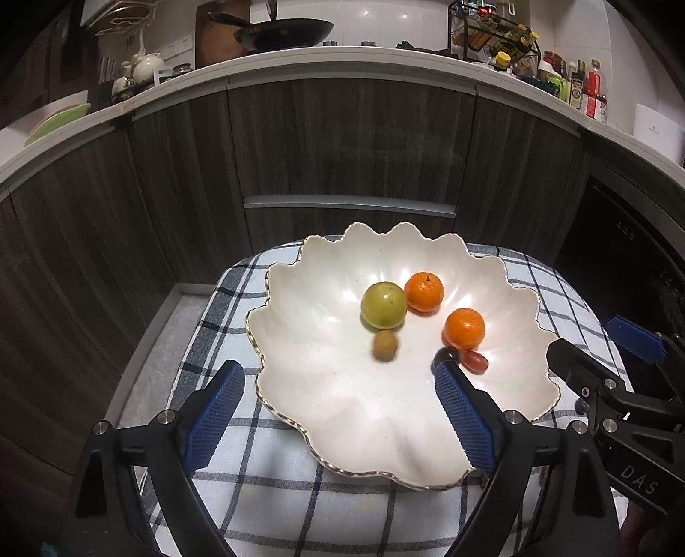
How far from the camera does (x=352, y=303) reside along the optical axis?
29.8 centimetres

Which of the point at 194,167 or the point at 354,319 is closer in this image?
the point at 354,319

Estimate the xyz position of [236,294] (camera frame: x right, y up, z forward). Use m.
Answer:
(-0.128, -0.004, 0.311)

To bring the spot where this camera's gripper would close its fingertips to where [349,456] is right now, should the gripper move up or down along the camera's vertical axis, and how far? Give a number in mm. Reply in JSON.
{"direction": "down", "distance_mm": 72}

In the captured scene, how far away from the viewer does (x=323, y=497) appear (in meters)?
0.158

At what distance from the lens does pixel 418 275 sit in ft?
0.929

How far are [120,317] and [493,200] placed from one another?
3.791ft

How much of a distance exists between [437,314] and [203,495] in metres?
0.301

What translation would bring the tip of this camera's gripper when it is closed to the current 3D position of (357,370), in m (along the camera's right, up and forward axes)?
(0.018, -0.039, 0.109)

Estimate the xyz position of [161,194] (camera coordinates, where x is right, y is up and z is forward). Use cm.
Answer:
(-56.6, 31.0, 65.7)

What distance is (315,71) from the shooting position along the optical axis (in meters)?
0.430

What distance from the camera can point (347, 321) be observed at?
0.282m

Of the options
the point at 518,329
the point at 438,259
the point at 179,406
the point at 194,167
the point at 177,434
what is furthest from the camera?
the point at 194,167

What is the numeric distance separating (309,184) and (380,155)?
0.194m

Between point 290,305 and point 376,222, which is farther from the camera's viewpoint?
point 376,222

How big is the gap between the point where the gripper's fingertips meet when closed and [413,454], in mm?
116

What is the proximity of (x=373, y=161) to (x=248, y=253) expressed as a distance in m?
0.477

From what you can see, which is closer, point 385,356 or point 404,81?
point 385,356

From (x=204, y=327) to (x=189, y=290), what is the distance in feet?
2.731

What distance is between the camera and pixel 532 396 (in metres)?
0.167

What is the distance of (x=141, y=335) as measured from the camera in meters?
0.721

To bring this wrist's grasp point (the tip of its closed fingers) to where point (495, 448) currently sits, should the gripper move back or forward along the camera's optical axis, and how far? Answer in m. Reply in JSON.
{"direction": "back", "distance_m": 0.072}

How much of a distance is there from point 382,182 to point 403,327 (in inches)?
18.28

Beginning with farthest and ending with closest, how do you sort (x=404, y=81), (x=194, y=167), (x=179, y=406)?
(x=194, y=167) → (x=404, y=81) → (x=179, y=406)

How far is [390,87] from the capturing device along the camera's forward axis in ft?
1.461

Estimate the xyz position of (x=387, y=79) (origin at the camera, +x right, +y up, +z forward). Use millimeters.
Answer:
(107, 465, 434)

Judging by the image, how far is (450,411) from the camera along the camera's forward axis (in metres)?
0.093
